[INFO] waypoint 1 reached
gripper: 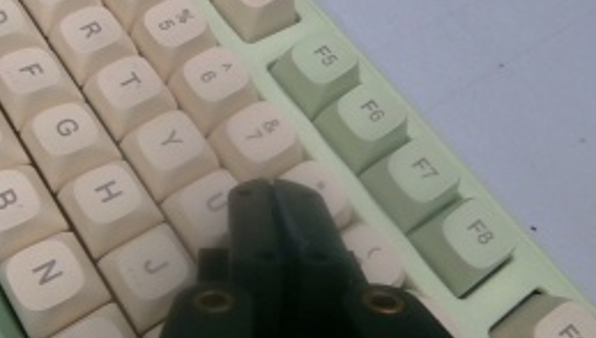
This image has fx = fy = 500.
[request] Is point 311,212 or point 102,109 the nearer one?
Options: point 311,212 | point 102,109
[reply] point 311,212
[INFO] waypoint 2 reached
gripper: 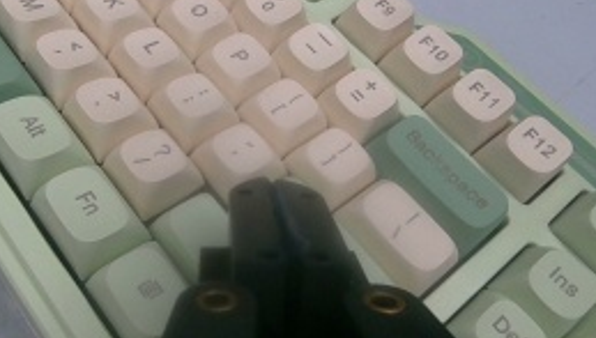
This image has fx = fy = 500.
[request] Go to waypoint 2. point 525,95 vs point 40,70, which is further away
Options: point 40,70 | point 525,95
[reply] point 525,95
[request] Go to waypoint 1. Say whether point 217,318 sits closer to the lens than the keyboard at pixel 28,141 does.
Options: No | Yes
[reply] Yes
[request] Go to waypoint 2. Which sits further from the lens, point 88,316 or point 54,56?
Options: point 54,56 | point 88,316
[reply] point 54,56
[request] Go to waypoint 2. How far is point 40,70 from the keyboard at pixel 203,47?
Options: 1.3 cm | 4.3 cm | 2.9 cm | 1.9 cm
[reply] 4.3 cm
